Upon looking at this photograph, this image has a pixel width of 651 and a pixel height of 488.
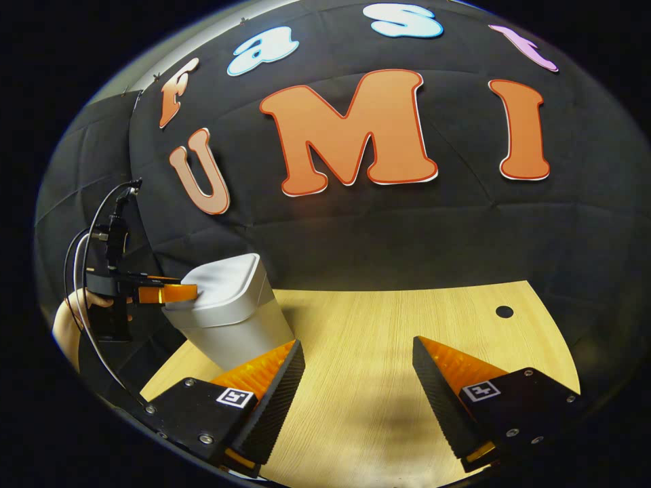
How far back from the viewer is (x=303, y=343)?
58.7 cm

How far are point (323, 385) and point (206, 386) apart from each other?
495mm

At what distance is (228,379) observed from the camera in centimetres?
8.6

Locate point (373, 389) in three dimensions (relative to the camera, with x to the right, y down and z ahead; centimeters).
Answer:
(10.0, 38.5, 40.0)

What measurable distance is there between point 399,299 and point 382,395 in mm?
363

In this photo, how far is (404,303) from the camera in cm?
64.5

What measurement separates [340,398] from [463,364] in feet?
1.51

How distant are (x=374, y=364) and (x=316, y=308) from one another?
30.6cm

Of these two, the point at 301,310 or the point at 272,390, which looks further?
the point at 301,310

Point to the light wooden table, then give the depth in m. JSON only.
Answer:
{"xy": [389, 325], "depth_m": 0.576}

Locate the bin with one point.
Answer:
(230, 308)

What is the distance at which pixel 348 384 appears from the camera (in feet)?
1.41

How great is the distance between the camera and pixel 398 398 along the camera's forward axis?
0.36m

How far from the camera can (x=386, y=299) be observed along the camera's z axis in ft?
2.25

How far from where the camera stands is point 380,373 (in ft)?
1.43

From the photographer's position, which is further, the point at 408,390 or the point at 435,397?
the point at 408,390

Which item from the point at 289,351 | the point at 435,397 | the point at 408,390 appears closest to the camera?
the point at 435,397

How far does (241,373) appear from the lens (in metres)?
0.09

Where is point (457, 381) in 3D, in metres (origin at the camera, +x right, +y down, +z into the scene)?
(0.059, 0.074, 0.070)
